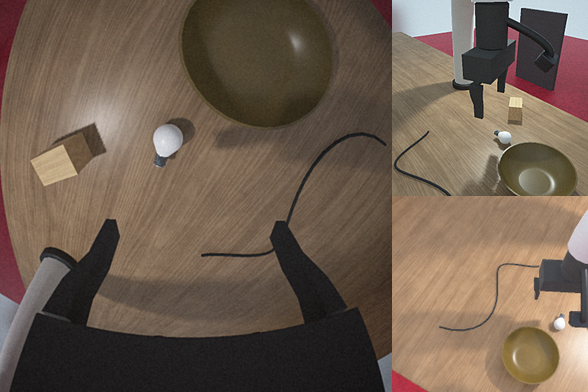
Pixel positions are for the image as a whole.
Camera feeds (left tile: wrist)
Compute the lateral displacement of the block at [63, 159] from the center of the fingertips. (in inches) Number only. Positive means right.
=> -5.4
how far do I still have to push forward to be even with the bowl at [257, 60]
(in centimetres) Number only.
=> 11.8
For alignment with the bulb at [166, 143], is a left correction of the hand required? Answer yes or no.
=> yes
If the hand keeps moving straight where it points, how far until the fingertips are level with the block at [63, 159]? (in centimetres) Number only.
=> 7.9
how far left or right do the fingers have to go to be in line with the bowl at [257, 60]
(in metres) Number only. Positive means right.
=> 0.064
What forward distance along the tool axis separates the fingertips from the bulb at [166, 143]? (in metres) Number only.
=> 0.092
